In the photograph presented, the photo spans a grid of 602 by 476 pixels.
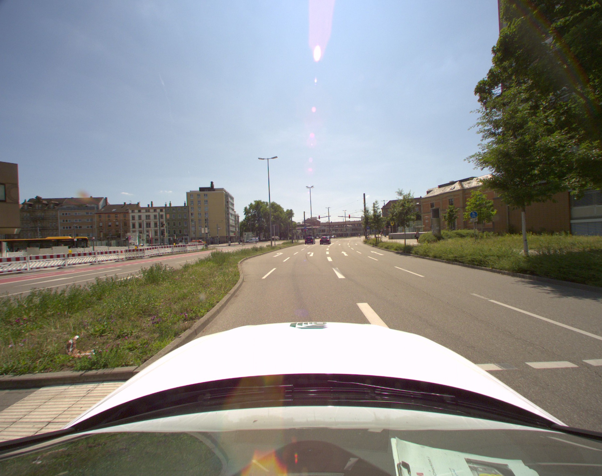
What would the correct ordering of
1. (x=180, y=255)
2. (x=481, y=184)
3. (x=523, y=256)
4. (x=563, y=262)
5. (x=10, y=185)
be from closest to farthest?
1. (x=563, y=262)
2. (x=523, y=256)
3. (x=481, y=184)
4. (x=10, y=185)
5. (x=180, y=255)

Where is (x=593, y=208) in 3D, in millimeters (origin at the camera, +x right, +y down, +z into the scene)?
(25088, -2434, 19608)

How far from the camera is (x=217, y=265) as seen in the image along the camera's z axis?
1297 centimetres

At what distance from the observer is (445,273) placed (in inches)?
346

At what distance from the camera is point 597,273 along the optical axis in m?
5.70

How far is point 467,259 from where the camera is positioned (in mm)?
10430

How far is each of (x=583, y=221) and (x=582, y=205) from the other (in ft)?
4.53

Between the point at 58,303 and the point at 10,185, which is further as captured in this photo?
the point at 10,185

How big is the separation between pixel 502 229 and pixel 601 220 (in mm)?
7531

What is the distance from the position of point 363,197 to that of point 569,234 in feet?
116

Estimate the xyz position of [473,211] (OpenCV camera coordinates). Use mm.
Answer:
(17255, -2538, 23042)

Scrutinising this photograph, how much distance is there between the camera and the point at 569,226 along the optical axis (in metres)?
20.9

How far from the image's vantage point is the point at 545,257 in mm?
7525

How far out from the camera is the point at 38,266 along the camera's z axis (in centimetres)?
1811

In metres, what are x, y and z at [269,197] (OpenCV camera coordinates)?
(-4.72, -5.20, 30.21)

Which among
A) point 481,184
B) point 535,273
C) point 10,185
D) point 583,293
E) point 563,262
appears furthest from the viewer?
point 10,185

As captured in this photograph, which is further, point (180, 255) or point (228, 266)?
point (180, 255)

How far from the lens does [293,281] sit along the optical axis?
7.98 meters

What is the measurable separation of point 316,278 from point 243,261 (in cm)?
821

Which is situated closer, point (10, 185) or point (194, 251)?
point (10, 185)

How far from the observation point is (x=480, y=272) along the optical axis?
28.9 feet

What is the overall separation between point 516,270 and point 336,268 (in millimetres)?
6694

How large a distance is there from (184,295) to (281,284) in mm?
2917
